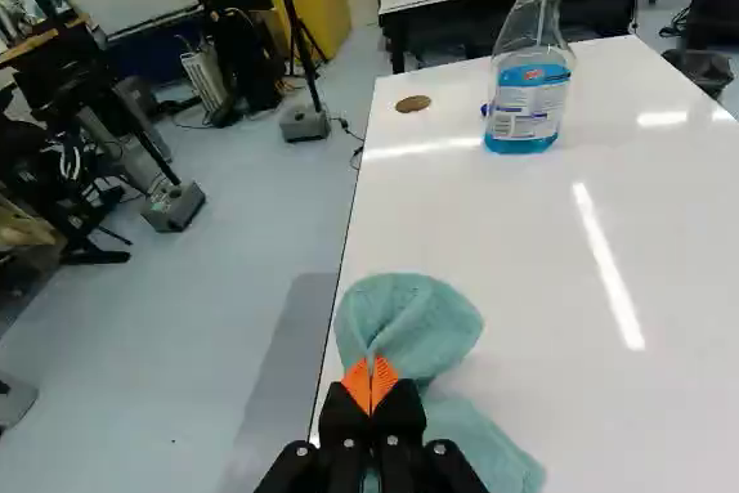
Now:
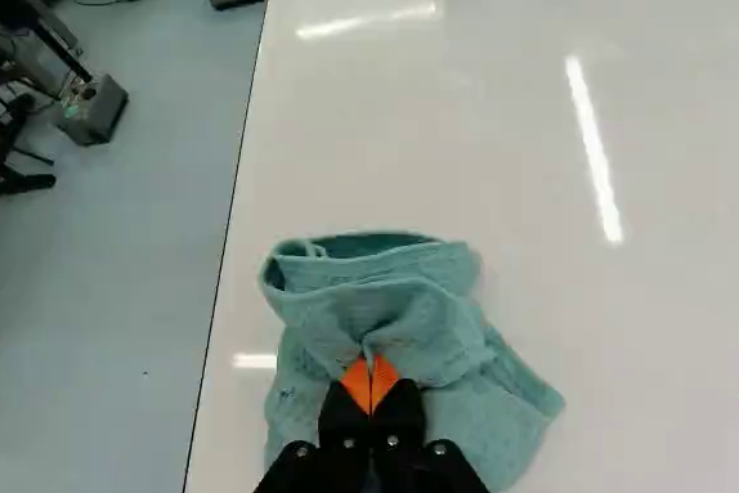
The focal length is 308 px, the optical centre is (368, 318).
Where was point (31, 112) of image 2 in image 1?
[120, 201]
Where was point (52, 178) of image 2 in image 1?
[127, 255]
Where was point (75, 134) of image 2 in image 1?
[155, 222]
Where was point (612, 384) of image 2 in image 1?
[657, 479]
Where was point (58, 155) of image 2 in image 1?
[137, 237]
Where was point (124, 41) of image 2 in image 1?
[209, 157]
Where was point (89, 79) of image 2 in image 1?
[178, 182]
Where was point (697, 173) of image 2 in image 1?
[701, 317]
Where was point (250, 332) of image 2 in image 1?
hidden
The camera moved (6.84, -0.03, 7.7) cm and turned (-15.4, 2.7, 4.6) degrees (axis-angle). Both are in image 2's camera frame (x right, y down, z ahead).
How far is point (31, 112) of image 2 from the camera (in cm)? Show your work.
In image 1: (120, 201)
Lens distortion: too large to triangulate
Estimated depth ≈ 197.1 cm
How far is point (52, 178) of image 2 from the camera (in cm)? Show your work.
In image 1: (127, 255)
Lens distortion: too large to triangulate
Estimated depth ≈ 164.3 cm
